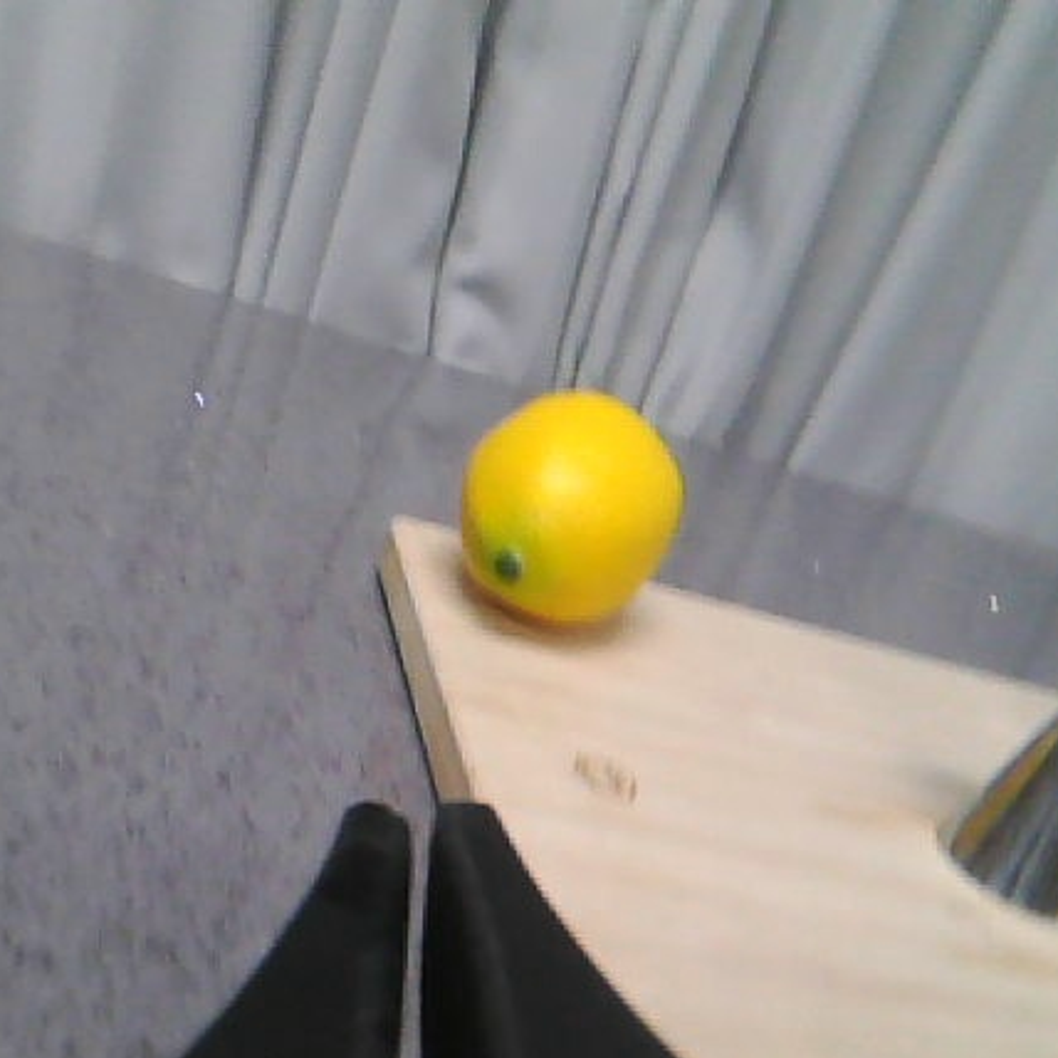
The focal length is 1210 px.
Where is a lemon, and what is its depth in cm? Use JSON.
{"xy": [574, 493], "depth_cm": 34.8}
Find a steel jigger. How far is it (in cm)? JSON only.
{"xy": [1029, 839], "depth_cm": 32.3}
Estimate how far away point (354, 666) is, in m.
0.355
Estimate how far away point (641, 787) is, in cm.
30.5
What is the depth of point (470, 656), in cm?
34.1
